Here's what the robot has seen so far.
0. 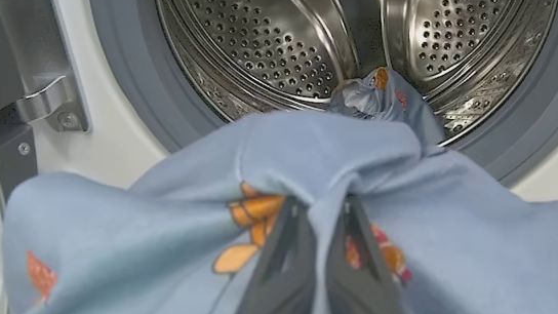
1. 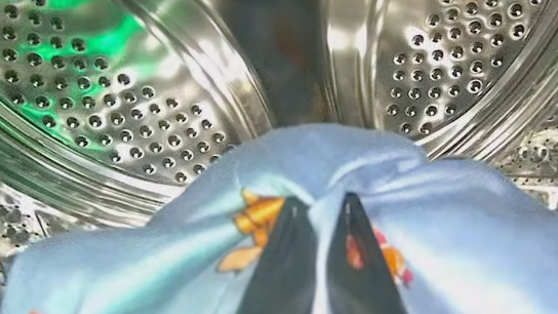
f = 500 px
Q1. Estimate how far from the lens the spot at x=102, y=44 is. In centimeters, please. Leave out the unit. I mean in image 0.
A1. 31.9

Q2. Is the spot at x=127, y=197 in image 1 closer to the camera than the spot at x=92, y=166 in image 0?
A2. No.

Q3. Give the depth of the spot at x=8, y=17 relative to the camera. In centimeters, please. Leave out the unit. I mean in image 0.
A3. 28.6

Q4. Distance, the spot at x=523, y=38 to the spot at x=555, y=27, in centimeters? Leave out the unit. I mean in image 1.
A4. 2.3

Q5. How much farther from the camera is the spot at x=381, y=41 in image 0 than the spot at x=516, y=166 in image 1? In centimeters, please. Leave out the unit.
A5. 27.8

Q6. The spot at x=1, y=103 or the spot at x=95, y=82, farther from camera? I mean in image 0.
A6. spot at x=95, y=82

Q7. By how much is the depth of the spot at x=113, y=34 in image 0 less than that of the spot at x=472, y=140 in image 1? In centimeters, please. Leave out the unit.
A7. 7.7

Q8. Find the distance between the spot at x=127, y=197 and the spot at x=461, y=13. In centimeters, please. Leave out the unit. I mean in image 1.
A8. 29.9

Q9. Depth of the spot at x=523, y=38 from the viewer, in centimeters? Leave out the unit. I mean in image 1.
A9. 35.1

